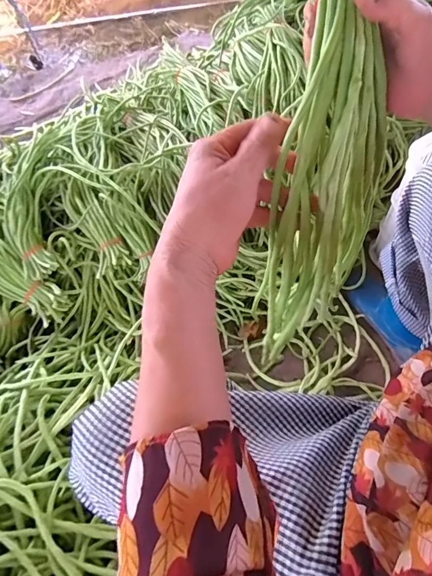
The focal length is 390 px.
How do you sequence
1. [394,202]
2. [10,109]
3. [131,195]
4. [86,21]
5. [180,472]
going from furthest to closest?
1. [86,21]
2. [10,109]
3. [131,195]
4. [394,202]
5. [180,472]

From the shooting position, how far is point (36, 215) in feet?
2.630

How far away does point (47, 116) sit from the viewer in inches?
45.14

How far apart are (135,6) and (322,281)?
106.73 inches

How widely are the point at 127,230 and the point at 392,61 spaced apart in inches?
23.23

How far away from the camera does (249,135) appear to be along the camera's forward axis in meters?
0.248

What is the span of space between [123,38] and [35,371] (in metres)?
2.067

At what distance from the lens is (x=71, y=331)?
814 millimetres

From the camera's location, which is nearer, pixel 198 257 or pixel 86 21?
pixel 198 257

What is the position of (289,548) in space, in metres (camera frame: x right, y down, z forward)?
(0.059, 0.187, 0.309)

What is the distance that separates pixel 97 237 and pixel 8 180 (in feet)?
0.704

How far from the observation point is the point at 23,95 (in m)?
1.234

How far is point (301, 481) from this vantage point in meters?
0.347

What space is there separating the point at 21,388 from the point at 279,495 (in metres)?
0.522

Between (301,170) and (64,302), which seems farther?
(64,302)

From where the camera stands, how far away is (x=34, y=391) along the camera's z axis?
72.4 centimetres

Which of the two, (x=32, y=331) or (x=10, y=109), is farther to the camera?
(x=10, y=109)

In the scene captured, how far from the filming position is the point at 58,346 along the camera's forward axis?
0.781 metres

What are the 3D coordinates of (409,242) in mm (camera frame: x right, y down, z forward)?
(278, -68, 506)

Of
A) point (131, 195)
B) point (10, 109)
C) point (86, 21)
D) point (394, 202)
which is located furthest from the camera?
point (86, 21)

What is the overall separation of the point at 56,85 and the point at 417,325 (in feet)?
3.973

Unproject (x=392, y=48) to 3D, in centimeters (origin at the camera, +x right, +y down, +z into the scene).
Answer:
(12.1, -16.5, 22.9)

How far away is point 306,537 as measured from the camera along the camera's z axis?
313mm
